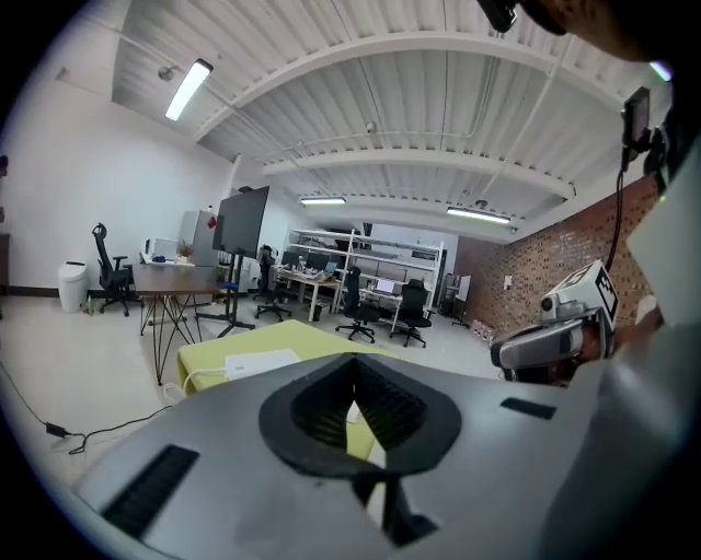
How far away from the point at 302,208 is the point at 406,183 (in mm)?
3111

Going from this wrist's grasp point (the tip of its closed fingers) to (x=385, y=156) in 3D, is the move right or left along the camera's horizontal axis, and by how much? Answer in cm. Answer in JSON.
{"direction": "right", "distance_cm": 47.1}

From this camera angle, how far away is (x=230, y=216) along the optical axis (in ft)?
5.535

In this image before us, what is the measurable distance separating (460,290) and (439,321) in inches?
66.50

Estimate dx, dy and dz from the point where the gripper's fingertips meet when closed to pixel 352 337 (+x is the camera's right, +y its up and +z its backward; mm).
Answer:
(9, -933, -2455)

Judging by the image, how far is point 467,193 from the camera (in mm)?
2497

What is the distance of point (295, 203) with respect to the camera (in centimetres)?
433.1

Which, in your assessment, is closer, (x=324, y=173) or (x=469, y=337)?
(x=324, y=173)

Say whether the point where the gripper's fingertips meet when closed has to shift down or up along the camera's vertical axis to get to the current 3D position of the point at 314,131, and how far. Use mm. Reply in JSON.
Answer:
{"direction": "up", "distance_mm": 2141}

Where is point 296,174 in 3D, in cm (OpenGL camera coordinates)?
(-122.3, 228.2, -325.5)

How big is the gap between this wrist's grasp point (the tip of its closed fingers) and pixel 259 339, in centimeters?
64.6

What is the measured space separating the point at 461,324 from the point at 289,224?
617.2 cm

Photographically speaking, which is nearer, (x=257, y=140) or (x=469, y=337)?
(x=257, y=140)

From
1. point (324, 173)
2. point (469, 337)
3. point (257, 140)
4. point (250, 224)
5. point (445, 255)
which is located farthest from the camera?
point (445, 255)

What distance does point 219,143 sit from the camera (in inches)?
81.97

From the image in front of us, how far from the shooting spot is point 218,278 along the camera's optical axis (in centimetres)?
173.0

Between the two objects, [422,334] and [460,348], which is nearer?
[460,348]

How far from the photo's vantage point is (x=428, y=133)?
5.009ft

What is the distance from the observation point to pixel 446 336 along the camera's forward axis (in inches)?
134.31

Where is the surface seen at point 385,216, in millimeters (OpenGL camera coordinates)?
(837, 1495, -3907)

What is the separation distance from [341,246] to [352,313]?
10.325ft

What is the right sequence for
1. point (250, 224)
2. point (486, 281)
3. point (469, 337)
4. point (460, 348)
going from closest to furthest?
1. point (250, 224)
2. point (460, 348)
3. point (469, 337)
4. point (486, 281)

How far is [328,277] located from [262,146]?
9.132 ft

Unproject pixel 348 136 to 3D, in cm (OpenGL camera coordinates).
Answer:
(-3.1, 196.3, -190.2)

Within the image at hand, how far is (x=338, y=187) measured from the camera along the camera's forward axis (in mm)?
3684

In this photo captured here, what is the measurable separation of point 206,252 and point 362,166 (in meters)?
3.004

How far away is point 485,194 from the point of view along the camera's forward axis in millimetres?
2285
